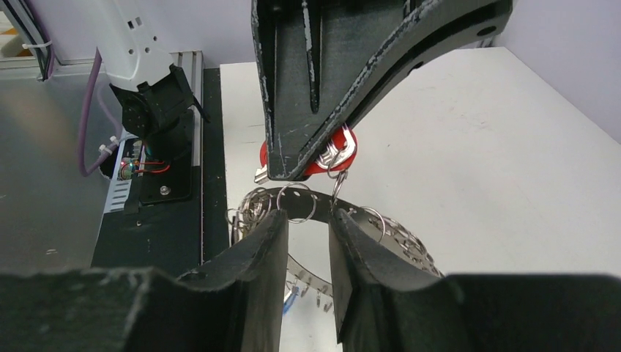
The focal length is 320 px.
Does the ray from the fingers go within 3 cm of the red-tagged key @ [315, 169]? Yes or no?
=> yes
